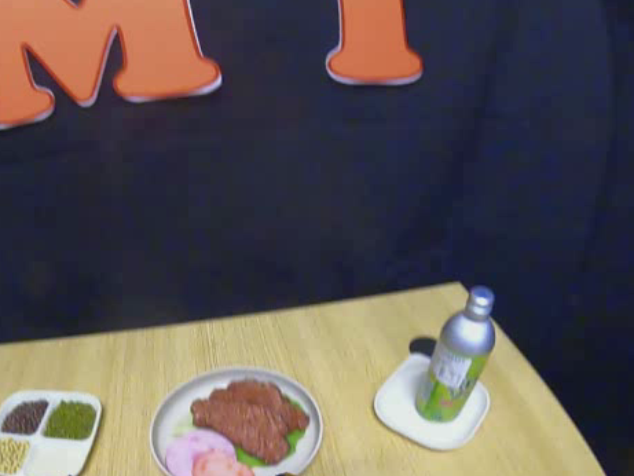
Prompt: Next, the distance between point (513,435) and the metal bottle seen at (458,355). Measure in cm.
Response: Around 17.5 cm.

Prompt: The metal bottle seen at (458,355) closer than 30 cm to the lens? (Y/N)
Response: N

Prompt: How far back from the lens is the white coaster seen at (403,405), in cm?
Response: About 54.2 cm from the camera.

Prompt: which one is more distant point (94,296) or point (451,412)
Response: Point (94,296) is the farther one.

